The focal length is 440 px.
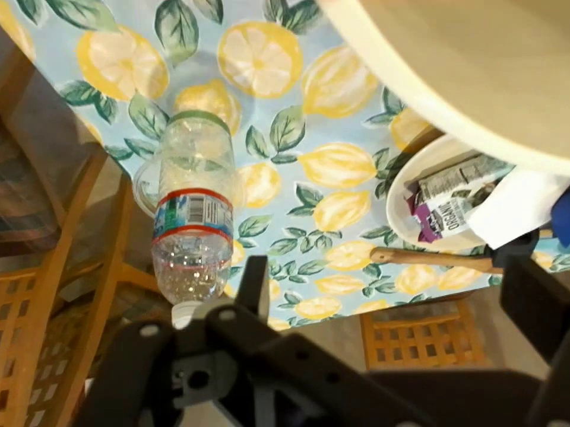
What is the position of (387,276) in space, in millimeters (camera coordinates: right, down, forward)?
(167, 103, 699)

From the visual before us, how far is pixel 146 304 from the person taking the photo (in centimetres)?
131.7

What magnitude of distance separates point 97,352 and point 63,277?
0.770ft

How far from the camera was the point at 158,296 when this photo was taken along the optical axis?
4.432 feet

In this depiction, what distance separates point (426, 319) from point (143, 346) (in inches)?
56.94

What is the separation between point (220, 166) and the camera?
39.1 centimetres

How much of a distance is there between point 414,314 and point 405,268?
2.704 ft

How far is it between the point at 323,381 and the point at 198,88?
1.292ft

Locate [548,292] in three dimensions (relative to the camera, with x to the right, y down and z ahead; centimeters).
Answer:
(7.9, 2.3, 12.6)

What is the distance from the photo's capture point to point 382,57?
0.648 feet

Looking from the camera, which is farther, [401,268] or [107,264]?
[107,264]

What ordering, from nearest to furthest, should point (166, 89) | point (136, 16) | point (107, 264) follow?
point (136, 16) < point (166, 89) < point (107, 264)

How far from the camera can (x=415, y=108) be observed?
220 millimetres

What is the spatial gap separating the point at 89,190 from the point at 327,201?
97.7cm

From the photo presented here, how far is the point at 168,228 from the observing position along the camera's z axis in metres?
0.34

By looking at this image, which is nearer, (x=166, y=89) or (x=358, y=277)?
(x=166, y=89)

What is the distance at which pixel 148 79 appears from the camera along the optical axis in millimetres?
424

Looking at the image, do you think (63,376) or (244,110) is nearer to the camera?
(244,110)

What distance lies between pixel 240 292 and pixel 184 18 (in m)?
0.33

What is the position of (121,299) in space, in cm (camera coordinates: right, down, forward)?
(-46.9, 24.9, 127.6)

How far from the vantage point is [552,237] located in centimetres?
62.3

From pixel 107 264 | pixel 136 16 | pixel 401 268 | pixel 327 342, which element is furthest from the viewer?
pixel 327 342

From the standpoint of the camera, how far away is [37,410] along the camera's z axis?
3.380ft
